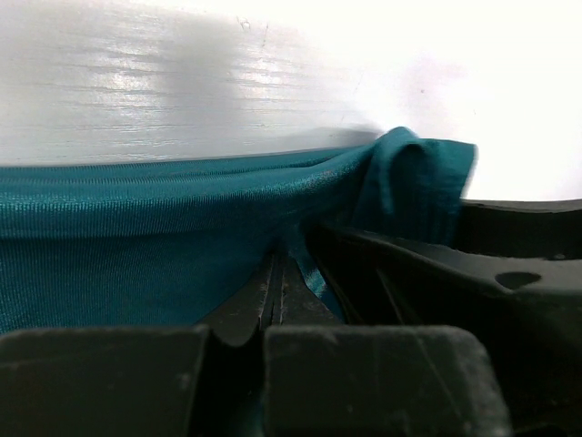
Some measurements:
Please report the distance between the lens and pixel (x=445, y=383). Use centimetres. About 3.1 centimetres
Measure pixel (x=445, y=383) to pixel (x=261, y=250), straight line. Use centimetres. About 11.2 centimetres
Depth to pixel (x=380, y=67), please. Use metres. About 0.165 metres
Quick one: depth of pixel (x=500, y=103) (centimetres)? About 25.0 centimetres
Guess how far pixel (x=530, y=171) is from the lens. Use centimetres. About 32.2 centimetres
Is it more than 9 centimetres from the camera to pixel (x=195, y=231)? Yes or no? Yes
